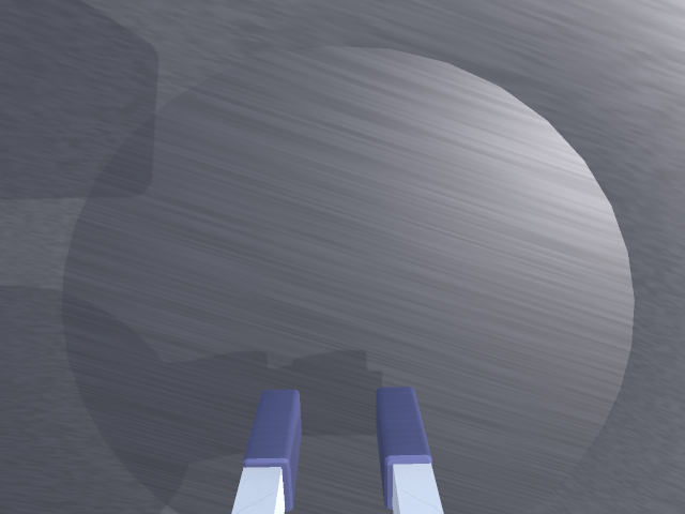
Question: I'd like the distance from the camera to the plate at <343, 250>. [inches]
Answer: Close to 4.4 in.

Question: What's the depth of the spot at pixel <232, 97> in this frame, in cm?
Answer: It's 10.2 cm away.

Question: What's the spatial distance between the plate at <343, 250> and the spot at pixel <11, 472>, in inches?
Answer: Just about 4.4 in.

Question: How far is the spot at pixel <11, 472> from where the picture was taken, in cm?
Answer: 12.6 cm, roughly.

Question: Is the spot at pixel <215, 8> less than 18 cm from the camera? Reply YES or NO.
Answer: YES.

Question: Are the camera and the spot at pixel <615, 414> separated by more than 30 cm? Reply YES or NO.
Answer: NO.

